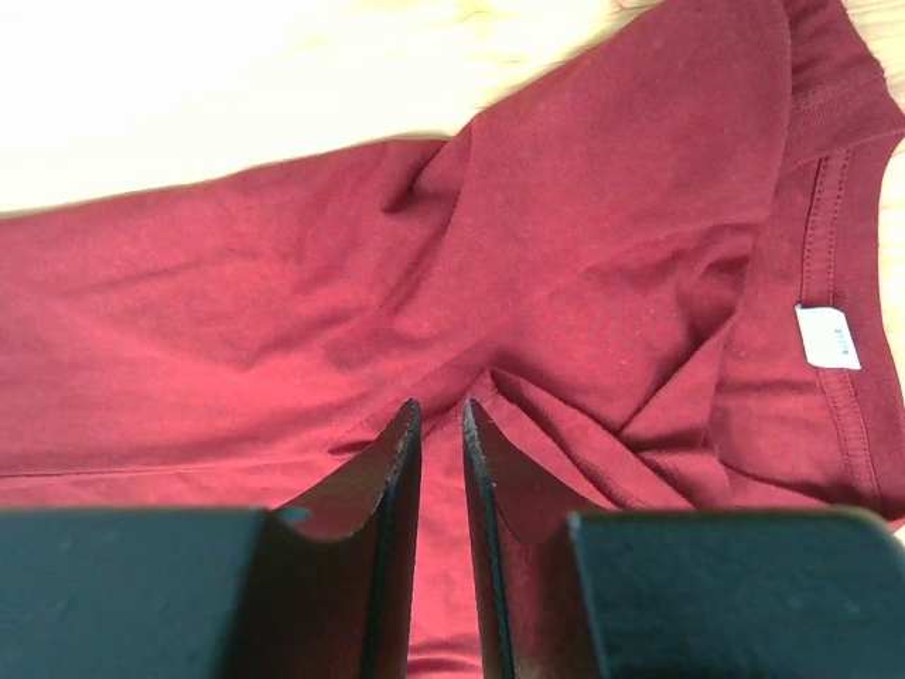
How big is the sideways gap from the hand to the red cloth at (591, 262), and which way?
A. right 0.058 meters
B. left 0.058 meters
A
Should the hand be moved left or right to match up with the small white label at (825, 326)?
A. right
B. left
A
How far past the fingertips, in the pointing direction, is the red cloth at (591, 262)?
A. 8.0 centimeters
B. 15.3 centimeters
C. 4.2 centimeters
A
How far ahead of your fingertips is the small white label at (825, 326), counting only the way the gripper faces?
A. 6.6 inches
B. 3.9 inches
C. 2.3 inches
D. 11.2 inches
C
